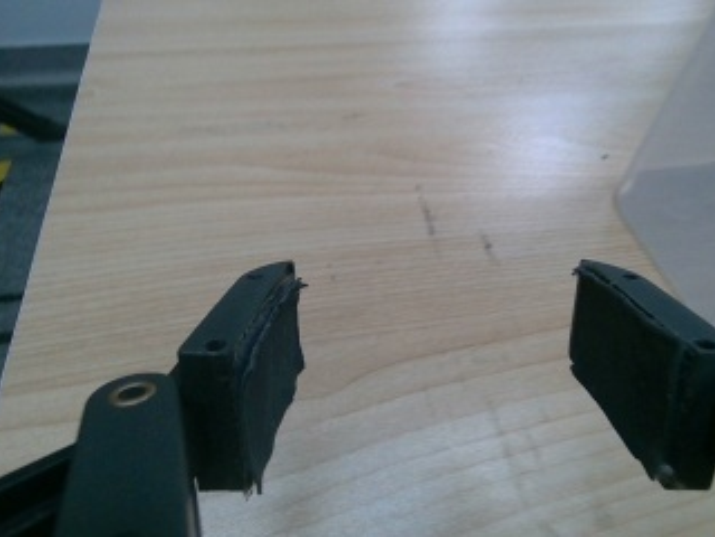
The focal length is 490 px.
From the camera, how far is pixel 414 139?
0.23 meters

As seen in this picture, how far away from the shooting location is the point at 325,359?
0.16 meters

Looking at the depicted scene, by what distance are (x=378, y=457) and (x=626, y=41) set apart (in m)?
0.31

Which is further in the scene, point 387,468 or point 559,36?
point 559,36

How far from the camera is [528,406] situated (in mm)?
153

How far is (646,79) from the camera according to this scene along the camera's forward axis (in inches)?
10.94

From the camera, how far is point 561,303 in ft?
0.58

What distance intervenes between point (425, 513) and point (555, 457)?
43mm

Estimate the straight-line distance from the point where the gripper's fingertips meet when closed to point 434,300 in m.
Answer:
0.07

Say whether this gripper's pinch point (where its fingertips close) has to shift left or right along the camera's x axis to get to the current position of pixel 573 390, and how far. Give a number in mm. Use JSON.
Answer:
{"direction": "right", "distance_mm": 55}

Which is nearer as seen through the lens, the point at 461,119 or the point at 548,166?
the point at 548,166

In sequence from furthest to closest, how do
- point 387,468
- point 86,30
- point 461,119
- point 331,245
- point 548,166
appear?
point 86,30
point 461,119
point 548,166
point 331,245
point 387,468

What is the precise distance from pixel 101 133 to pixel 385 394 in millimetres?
179

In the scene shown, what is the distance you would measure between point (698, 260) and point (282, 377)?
0.16 meters

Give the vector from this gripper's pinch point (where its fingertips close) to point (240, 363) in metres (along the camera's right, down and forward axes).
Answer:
(-0.033, 0.006, -0.042)

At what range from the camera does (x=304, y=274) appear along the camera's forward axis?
18.4 centimetres

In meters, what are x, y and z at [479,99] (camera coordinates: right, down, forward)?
(0.066, -0.091, 0.258)

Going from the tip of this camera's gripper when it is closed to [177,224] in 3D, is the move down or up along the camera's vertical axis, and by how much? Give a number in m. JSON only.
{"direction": "up", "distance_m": 0.025}

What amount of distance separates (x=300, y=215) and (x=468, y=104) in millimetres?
118

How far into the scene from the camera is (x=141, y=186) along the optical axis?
20.9 cm

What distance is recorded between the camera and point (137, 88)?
0.25 meters

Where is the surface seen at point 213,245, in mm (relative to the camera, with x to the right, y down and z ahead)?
(-55, -9, 191)

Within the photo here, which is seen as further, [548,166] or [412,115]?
[412,115]

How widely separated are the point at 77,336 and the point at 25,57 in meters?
1.41

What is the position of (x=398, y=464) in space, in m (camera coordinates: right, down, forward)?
(0.012, 0.057, 0.142)

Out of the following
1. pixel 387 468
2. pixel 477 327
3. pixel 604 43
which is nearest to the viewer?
pixel 387 468

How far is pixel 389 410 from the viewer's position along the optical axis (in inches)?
5.97
